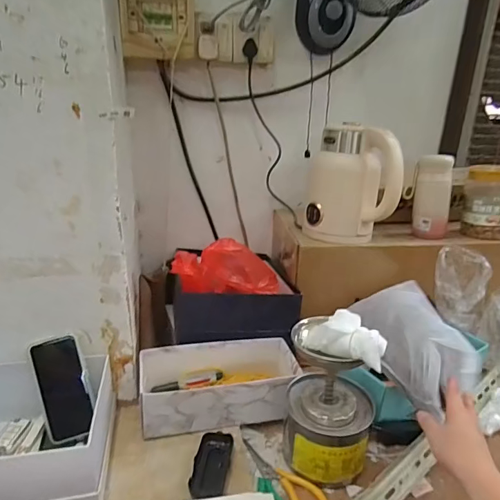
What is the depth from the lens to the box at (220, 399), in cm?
75.3
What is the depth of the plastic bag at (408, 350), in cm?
72.3
